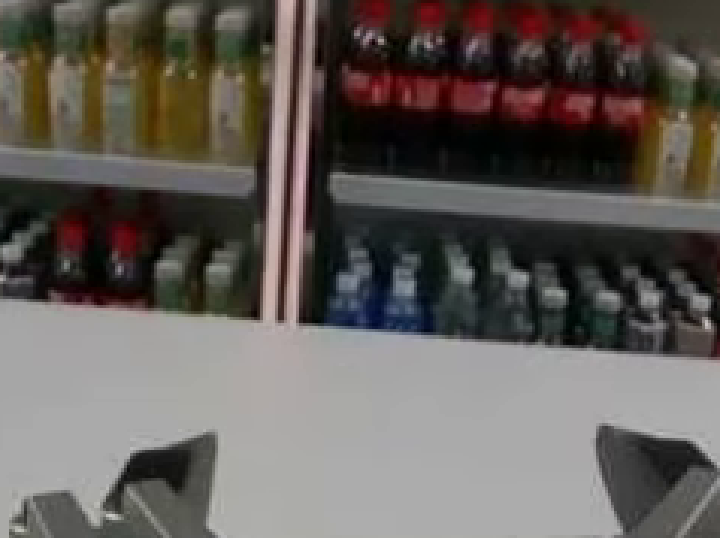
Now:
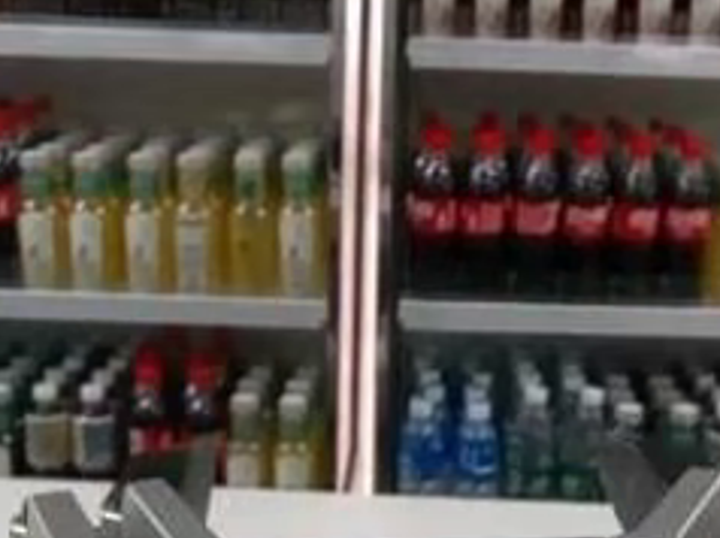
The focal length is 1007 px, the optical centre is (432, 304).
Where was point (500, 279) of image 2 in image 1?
[433, 157]
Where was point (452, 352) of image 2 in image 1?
[382, 231]
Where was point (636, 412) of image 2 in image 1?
[561, 298]
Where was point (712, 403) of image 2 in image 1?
[635, 293]
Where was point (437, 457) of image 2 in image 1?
hidden
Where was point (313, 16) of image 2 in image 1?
out of view
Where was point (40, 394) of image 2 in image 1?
out of view
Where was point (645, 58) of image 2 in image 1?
out of view
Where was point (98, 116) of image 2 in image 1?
out of view
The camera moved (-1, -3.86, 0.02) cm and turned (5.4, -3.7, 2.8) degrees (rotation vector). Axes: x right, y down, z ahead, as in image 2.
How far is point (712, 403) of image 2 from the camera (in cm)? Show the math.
Same point in image 1: (635, 293)
Lens distortion: small
Corrected for the turn = (635, 293) rotated by (-5.4, 3.7, -2.8) degrees = (706, 377)
Parallax in y = 377 − 403 = -26 px
Pixels from centre = 377 − 304 = 73 px
Depth = (focal length × move down − pixels from centre × move ahead) ÷ parallax = (1007 × (-3.86) − 73 × 0.02) ÷ (-26) = (-3887.02 − 1.46) ÷ (-26) = -3888.48 ÷ (-26) = 149.6 cm
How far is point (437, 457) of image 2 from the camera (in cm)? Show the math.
Same point in image 1: hidden, so can't triangulate
Depth ≈ 143.1 cm
